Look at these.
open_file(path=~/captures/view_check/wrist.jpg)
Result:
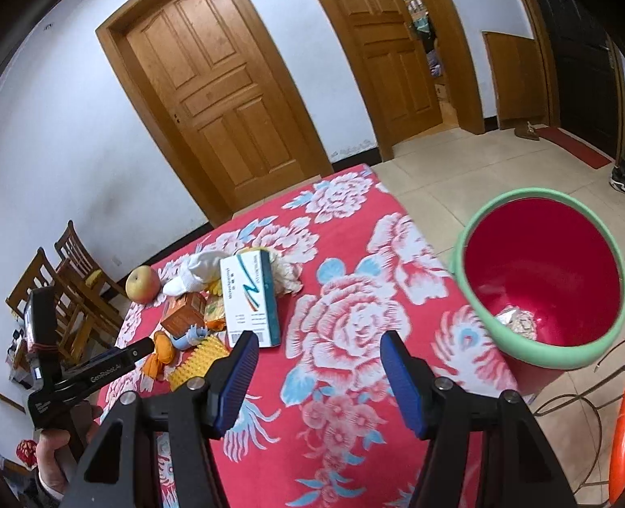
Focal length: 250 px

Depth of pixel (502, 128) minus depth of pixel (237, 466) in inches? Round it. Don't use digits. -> fifty-two inches
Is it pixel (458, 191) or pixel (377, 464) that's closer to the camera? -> pixel (377, 464)
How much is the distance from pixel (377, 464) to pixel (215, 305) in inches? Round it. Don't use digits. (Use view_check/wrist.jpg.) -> nine inches
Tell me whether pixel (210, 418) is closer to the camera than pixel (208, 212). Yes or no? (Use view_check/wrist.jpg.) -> yes
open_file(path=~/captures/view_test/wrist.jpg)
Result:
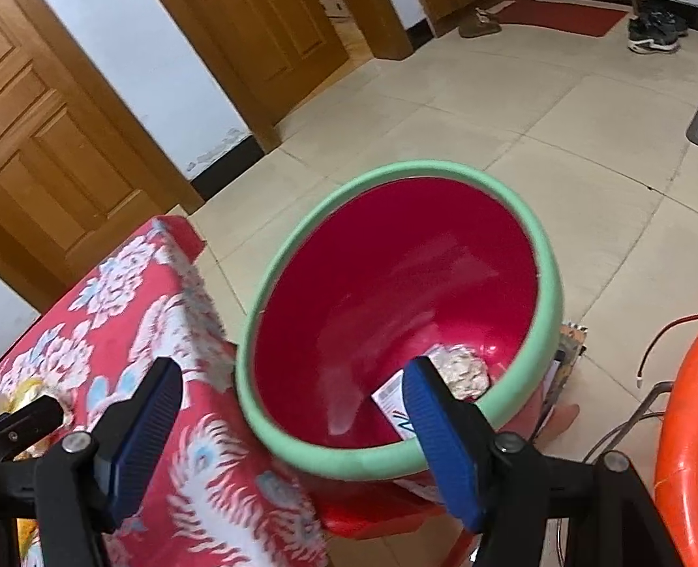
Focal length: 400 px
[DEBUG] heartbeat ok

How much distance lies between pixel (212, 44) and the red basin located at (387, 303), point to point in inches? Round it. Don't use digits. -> fifty-eight inches
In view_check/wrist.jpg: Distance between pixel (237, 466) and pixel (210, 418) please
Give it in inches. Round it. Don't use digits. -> six inches
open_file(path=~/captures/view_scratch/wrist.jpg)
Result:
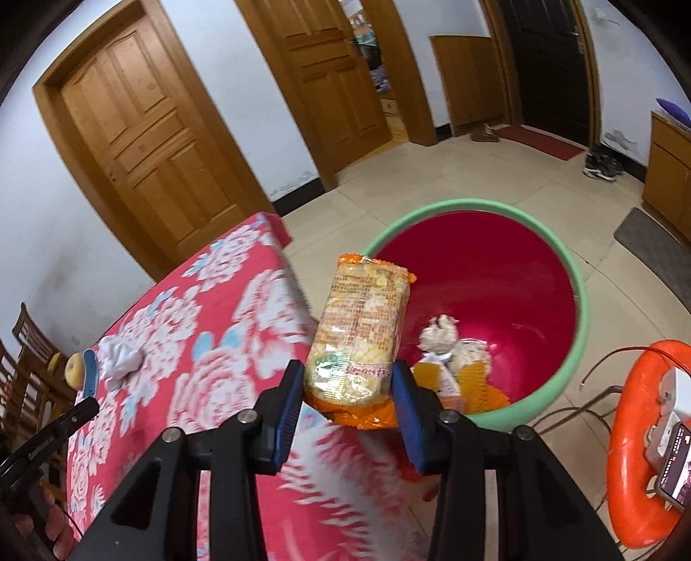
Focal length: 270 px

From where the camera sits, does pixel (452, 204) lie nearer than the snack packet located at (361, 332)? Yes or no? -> no
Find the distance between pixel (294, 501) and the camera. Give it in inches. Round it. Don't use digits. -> five inches
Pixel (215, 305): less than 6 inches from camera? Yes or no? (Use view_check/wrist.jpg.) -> no
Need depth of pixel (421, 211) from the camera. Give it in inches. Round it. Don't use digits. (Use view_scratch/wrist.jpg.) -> eleven inches
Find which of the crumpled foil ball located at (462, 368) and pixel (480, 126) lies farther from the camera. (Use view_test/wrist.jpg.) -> pixel (480, 126)
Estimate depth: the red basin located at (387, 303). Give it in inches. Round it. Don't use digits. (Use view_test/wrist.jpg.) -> seventeen inches
